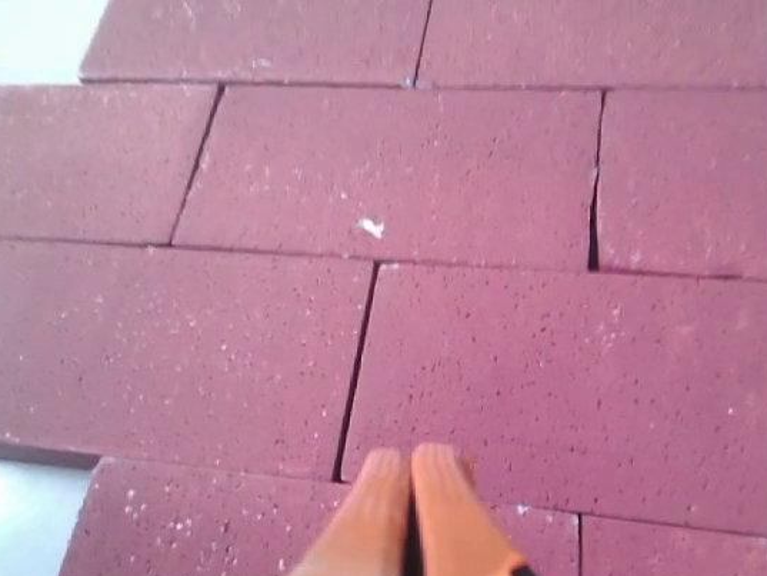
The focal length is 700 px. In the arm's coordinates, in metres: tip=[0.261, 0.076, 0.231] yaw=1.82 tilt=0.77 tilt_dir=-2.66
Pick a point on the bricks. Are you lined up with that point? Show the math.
Bricks: at (592, 380)
Where the gripper would land, going straight down: (503, 565)
Offset right in the picture ≈ 0.044 m
Offset up in the picture ≈ 0.083 m
Picture right, in the arm's axes = (cos(yaw), sin(yaw)) = (cos(1.82), sin(1.82)) = (-0.247, 0.969)
Picture up, in the arm's axes = (-sin(yaw), cos(yaw)) = (-0.969, -0.247)
Move = offset right · picture right + offset up · picture up = 0.044 · (-0.247, 0.969) + 0.083 · (-0.969, -0.247) = (-0.091, 0.022) m
Goal = tip + move = (0.261, 0.076) + (-0.091, 0.022) = (0.170, 0.098) m
Distance to move = √((-0.091)² + 0.022²) = 0.094 m
Lined up (within 0.02 m)? 0.094 ≥ 0.02, so no
